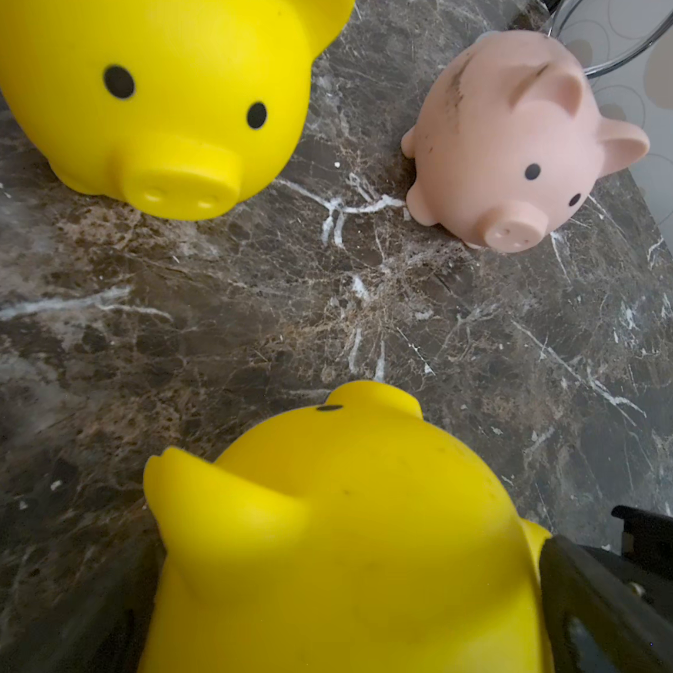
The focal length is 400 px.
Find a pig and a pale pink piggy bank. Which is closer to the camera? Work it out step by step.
Pig: pixel (156, 79), depth ≈ 10.3 cm
Pale pink piggy bank: pixel (512, 143), depth ≈ 19.9 cm
Compare the depths: 10.3 < 19.9
Closer to the camera: pig
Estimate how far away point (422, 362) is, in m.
0.228
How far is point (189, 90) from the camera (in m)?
0.107
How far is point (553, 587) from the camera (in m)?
0.088
